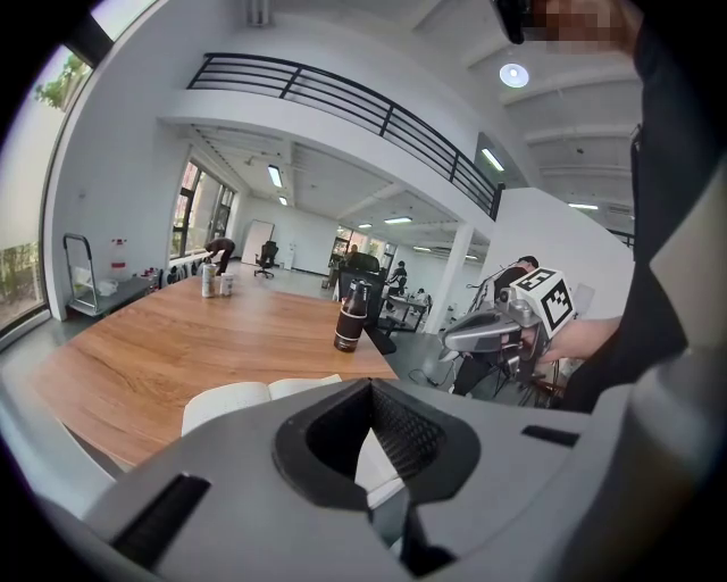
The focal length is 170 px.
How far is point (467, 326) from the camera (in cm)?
24.7
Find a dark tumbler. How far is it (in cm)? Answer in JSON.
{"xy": [352, 318], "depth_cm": 55.1}
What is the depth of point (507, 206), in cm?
292.4
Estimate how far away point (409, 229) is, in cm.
474.0
